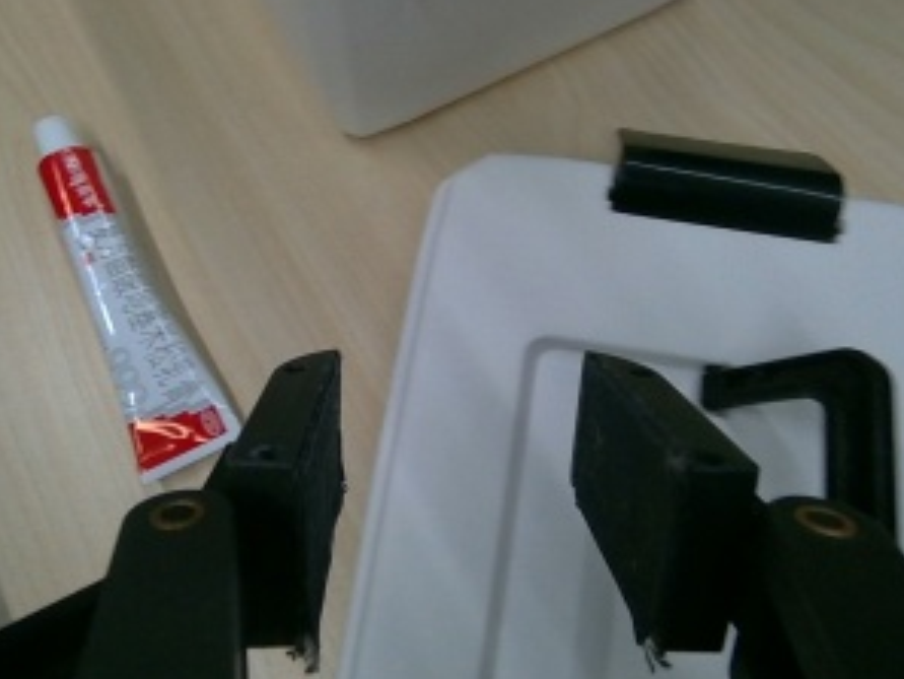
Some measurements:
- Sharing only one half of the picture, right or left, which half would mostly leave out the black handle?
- Left.
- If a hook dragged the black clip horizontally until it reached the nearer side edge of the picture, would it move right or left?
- Right.
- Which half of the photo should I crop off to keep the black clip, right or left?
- Left.
